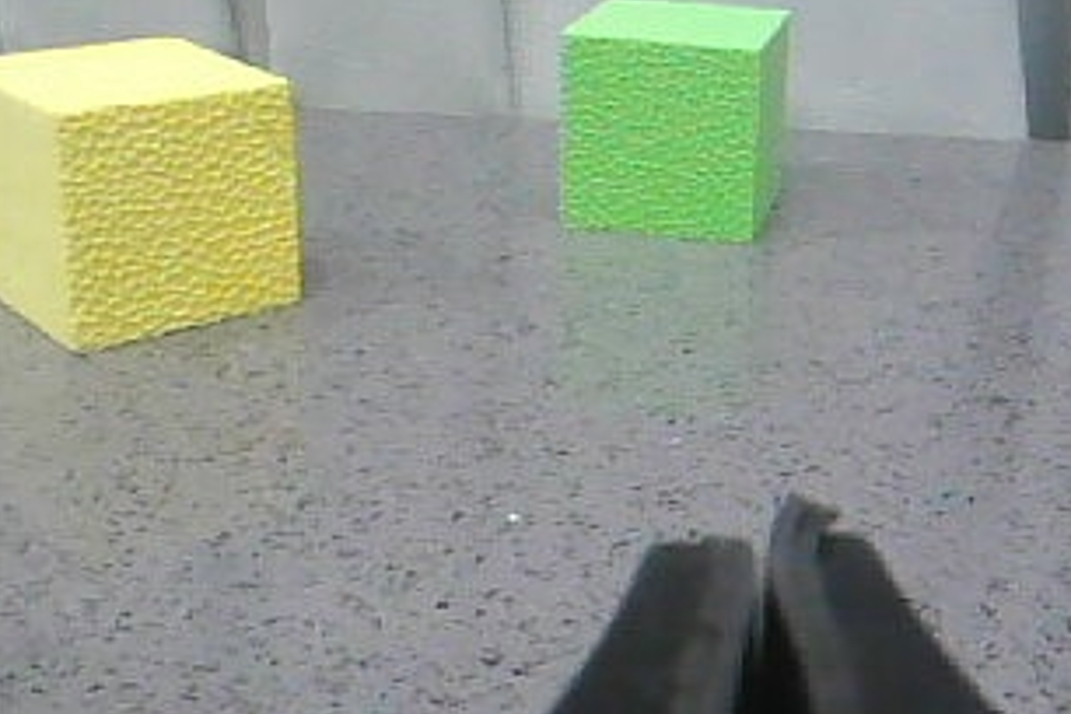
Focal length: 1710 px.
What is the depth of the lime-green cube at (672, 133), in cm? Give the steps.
Physical size ≈ 7.5 cm
Edge pixels: (669, 231), (678, 0)
Apparent size = √((678 - 669)² + (231 - 0)²) = 231 px
Distance from the camera = focal length · physical size / apparent size = 1710 · 7.5 / 231 = 55.5 cm
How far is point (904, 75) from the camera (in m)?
0.644
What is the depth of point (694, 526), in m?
0.347
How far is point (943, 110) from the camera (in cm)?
64.9
